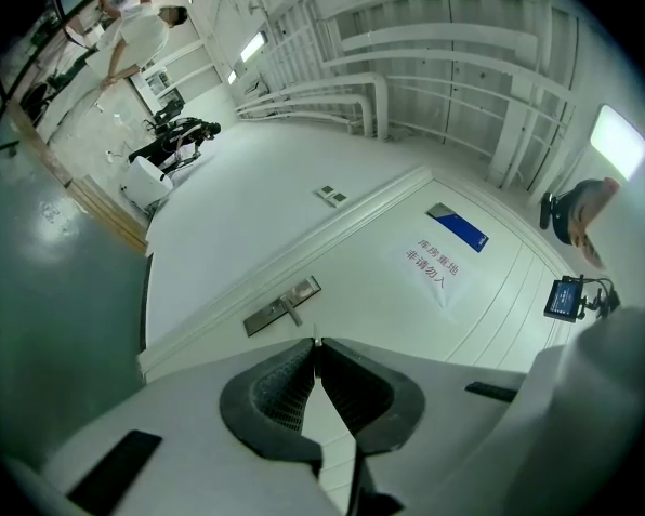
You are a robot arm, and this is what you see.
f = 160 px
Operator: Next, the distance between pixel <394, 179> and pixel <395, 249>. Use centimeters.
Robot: 47.8 cm
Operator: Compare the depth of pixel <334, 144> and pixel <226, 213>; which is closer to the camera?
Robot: pixel <226, 213>
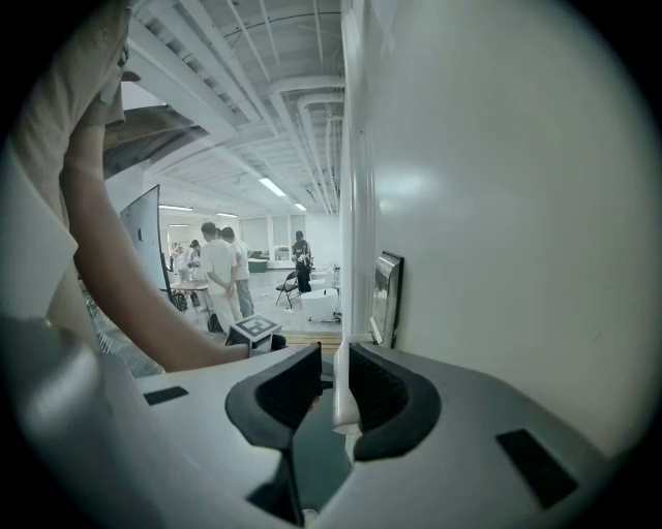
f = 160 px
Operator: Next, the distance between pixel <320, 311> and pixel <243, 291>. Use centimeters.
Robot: 133.3 cm
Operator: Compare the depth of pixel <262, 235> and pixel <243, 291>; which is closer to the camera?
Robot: pixel <243, 291>
